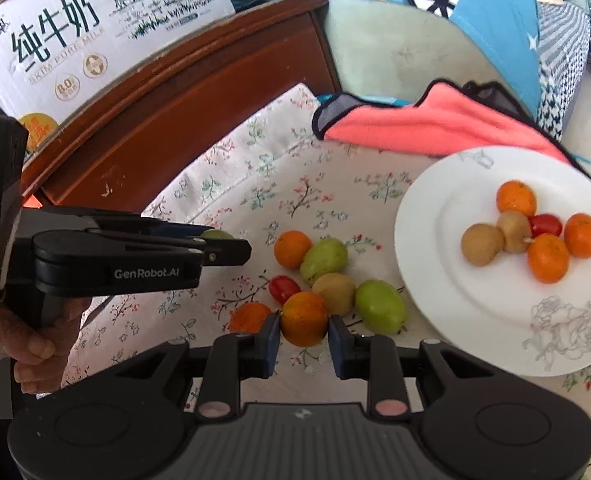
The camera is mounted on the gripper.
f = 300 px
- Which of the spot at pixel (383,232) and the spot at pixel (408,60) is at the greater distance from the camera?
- The spot at pixel (408,60).
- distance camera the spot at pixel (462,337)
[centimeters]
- 14.4 cm.
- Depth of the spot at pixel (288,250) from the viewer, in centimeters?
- 22.2 cm.
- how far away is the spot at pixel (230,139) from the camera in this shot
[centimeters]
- 35.3 cm.
